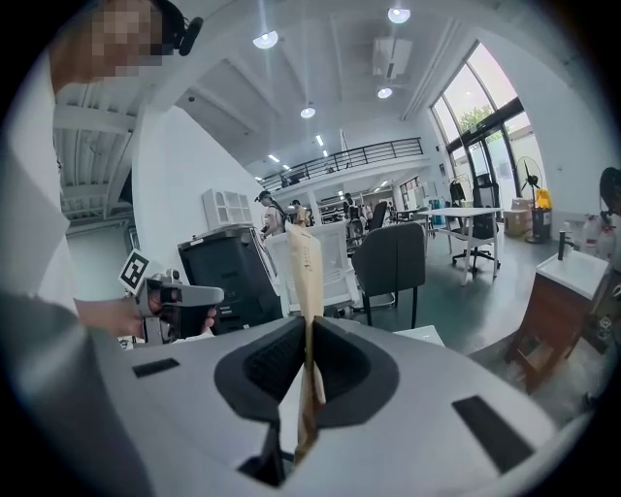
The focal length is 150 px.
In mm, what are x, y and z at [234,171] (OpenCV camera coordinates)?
(-1773, -1753, 2999)

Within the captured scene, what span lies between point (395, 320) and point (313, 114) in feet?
20.08

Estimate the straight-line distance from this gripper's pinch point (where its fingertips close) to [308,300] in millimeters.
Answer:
13

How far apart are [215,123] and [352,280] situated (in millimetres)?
5973

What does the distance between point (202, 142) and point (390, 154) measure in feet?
18.84

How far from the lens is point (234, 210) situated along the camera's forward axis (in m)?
2.51

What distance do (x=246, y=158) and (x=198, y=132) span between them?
3.43 metres

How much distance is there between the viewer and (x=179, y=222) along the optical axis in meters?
1.61

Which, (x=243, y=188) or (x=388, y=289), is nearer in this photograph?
(x=388, y=289)

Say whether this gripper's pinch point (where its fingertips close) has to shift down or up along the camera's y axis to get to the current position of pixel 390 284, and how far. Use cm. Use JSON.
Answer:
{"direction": "down", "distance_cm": 17.0}

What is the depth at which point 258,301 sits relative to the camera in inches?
41.62

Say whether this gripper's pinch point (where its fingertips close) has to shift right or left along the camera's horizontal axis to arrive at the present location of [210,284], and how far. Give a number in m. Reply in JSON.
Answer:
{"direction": "left", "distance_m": 0.771}

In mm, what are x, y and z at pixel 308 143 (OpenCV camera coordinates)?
(-69, -4062, 5091)

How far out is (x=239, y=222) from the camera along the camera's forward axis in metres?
2.58

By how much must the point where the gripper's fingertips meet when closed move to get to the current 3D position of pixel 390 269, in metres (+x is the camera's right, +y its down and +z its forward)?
(0.441, 0.074, 0.617)

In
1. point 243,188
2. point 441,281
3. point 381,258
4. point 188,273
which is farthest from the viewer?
point 243,188

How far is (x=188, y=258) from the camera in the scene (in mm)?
963

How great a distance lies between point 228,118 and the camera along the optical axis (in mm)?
3503

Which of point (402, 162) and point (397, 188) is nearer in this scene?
point (402, 162)

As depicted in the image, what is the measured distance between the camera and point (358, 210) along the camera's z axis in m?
3.69

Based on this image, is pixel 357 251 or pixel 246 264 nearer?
pixel 357 251

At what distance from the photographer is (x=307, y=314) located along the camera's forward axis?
0.340 feet

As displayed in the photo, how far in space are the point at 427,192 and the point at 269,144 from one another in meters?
6.23

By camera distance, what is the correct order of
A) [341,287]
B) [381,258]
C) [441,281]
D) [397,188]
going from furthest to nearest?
1. [397,188]
2. [441,281]
3. [341,287]
4. [381,258]

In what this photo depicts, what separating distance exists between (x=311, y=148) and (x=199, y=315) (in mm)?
6516

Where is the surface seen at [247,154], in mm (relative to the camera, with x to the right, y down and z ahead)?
(-2464, -3628, 5024)

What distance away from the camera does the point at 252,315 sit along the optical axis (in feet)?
3.42
